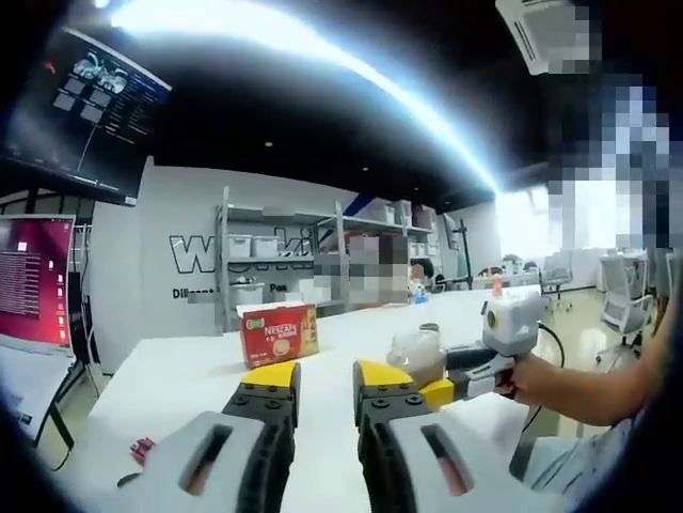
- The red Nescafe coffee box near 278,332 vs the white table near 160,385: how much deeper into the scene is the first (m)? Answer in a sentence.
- The front-to-back separation from the white table near 160,385 back to the red Nescafe coffee box near 278,332 is 0.26 m.
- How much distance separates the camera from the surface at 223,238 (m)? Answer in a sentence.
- The surface at 223,238 appears at a camera distance of 2.00 m.
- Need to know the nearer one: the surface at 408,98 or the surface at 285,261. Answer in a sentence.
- In the comparison between the surface at 408,98 and the surface at 285,261, the closer to the camera is the surface at 408,98.
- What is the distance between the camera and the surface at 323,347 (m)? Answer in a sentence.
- The depth of the surface at 323,347 is 0.76 m.
